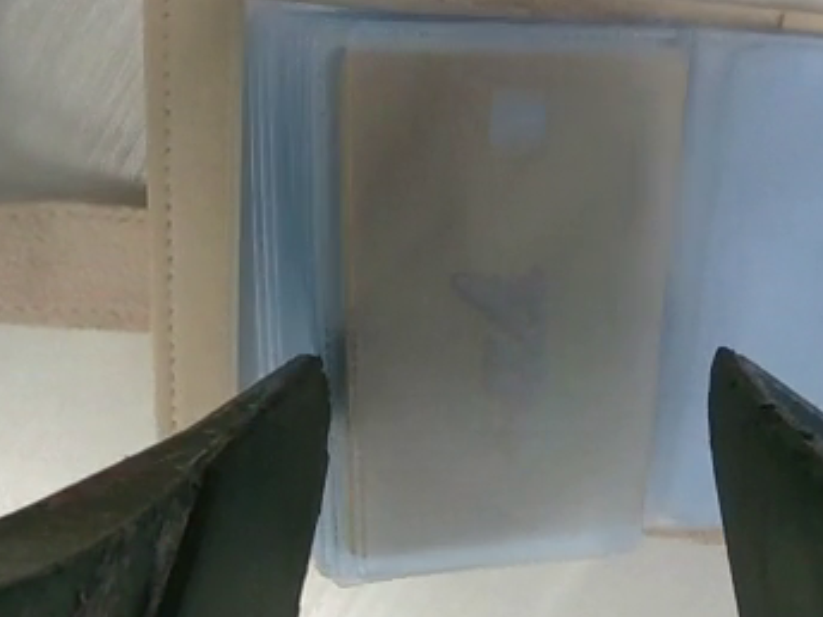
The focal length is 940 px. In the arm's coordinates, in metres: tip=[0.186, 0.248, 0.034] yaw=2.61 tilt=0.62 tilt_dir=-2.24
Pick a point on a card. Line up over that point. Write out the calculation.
Card: pixel (496, 266)
Where the gripper would land: (517, 352)
Offset right in the picture ≈ -0.003 m
Offset up in the picture ≈ 0.015 m
Picture right, in the arm's axes = (cos(yaw), sin(yaw)) = (cos(2.61), sin(2.61)) = (-0.862, 0.507)
Picture up, in the arm's axes = (-sin(yaw), cos(yaw)) = (-0.507, -0.862)
Move = offset right · picture right + offset up · picture up = -0.003 · (-0.862, 0.507) + 0.015 · (-0.507, -0.862) = (-0.005, -0.014) m
Target = tip + move = (0.186, 0.248) + (-0.005, -0.014) = (0.181, 0.234) m
Length of the move = √((-0.005)² + (-0.014)²) = 0.015 m
Already lined up (within 0.02 m)? 0.015 < 0.02, so yes
